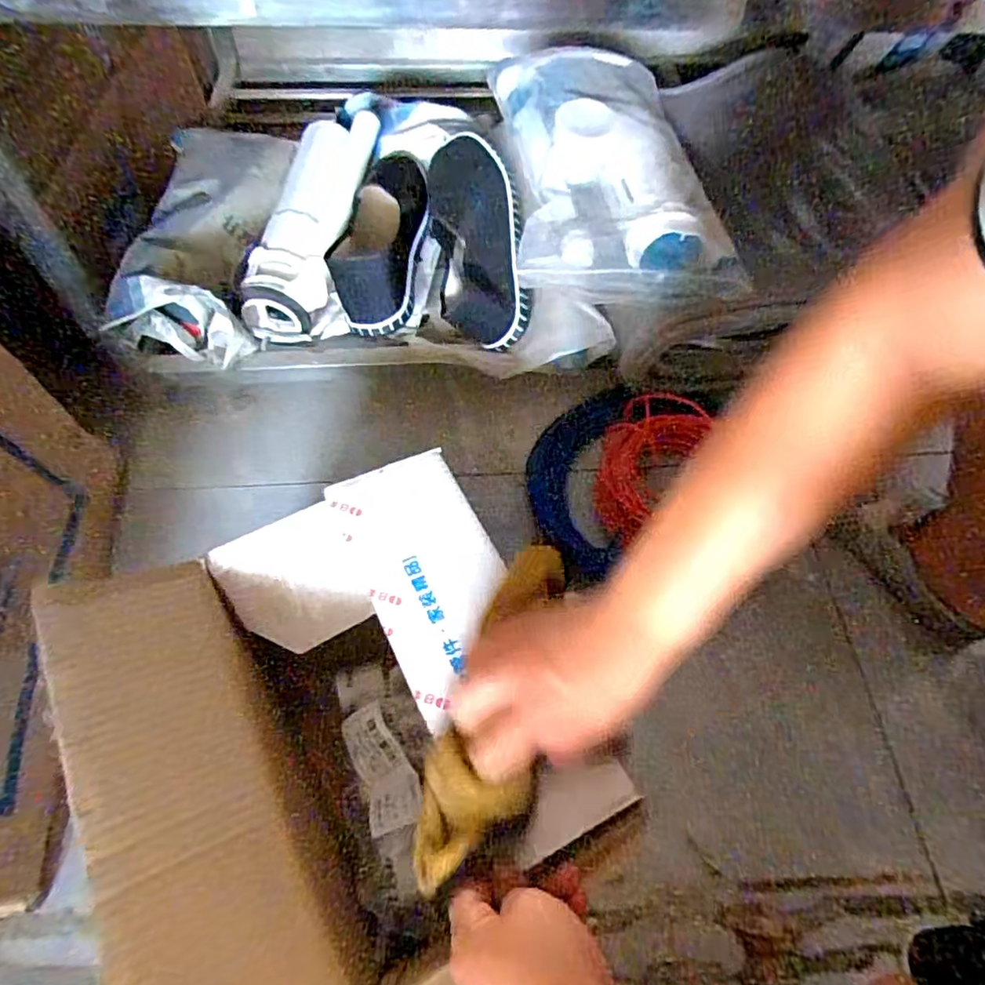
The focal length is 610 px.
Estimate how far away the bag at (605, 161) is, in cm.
65.7
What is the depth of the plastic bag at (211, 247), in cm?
70.6
